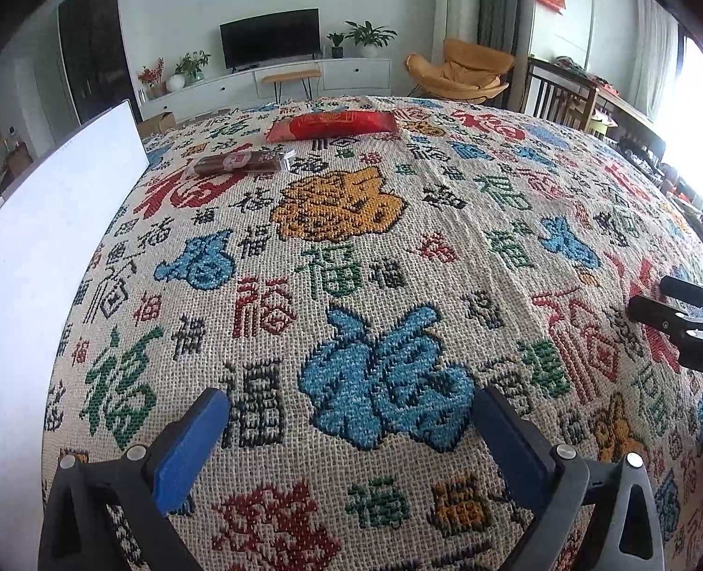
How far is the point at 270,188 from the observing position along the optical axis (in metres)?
0.212

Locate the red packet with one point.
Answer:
[333,125]

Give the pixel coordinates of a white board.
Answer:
[40, 247]

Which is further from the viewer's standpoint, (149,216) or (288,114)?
(288,114)

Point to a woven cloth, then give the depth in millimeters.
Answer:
(392, 275), 151 millimeters

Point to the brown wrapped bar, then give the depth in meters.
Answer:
(242,163), 0.223 meters

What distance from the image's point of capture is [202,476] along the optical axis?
0.278 feet

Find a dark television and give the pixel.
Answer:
(271, 38)

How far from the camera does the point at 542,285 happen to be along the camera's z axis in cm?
14.7

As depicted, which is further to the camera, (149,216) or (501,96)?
(501,96)

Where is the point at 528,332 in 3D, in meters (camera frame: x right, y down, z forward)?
(0.089, 0.022, 0.125)

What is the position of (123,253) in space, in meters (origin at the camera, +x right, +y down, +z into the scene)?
(-0.174, -0.028, 0.171)

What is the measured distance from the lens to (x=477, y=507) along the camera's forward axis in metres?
0.076

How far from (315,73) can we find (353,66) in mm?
350

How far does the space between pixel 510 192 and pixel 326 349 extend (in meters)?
0.206

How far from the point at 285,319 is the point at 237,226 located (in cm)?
8.6

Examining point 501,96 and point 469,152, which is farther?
point 501,96

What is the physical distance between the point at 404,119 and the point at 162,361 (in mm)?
365

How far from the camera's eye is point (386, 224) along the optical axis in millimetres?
177

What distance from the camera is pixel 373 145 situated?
261 mm

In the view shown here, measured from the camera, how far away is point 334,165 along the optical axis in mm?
236

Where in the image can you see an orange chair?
[462,73]

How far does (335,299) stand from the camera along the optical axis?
0.141 m
